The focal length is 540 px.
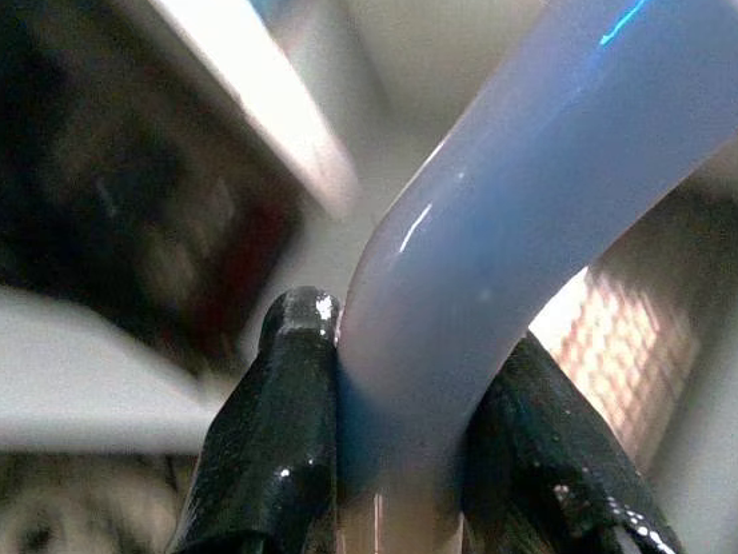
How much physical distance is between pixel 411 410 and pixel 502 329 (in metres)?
0.01

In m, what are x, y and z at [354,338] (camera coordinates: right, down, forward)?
(-0.002, 0.008, 0.068)

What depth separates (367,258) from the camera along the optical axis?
70mm

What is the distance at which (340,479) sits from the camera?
7.5 centimetres

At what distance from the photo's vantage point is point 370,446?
0.07m

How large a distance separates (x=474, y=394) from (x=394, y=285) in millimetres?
17

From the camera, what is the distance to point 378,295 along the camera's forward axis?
0.213ft

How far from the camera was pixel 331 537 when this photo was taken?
5.9cm

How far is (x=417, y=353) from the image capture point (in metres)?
0.06

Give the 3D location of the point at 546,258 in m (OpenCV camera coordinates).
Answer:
(0.020, -0.002, 0.062)

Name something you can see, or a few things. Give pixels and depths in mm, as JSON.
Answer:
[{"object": "pale blue-white curved plastic handle", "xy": [521, 219], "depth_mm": 61}]

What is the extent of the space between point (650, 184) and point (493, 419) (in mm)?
33

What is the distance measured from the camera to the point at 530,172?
60mm

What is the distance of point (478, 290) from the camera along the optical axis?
0.202ft
